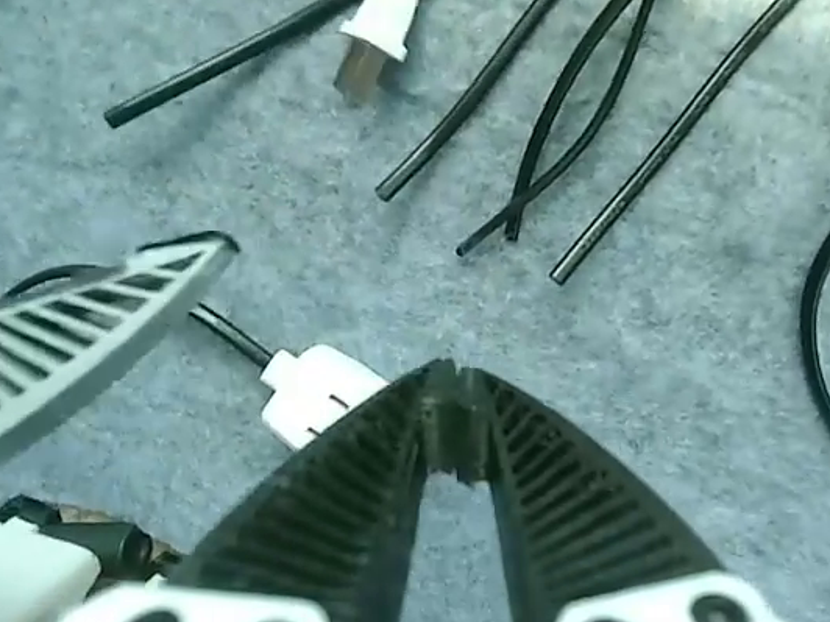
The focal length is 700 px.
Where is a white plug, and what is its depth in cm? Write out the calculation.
Location: (315, 393)
Edges: (263, 419), (348, 356)
Size in the image = √((348 − 263)² + (419 − 356)²) = 106 px
True size ≈ 3.1 cm
Depth = focal length × true size / size in the image = 700 × 3.1 / 106 = 20.5 cm
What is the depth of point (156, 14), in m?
0.221
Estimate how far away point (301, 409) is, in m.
0.214
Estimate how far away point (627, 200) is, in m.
0.211
